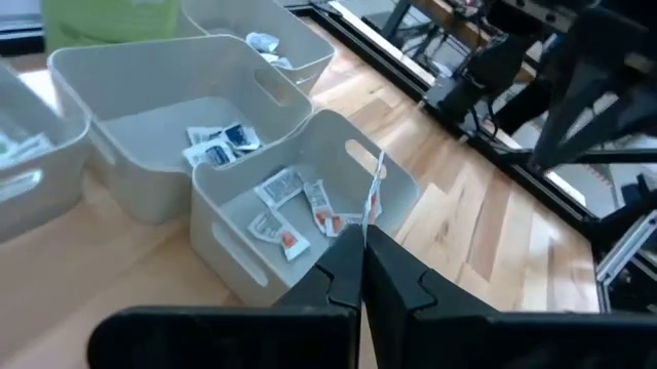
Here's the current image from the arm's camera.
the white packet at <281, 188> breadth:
1.2 in
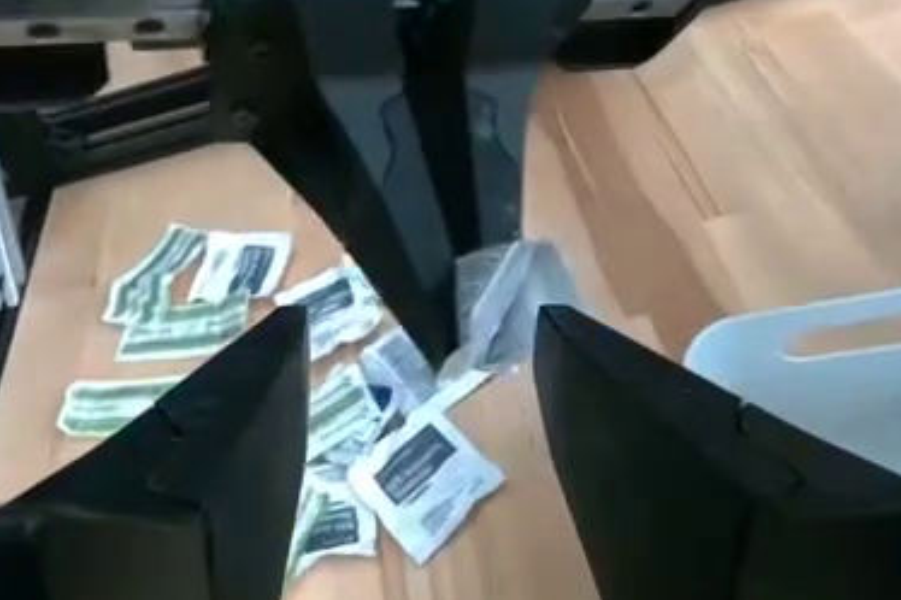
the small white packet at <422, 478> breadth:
2.0 in
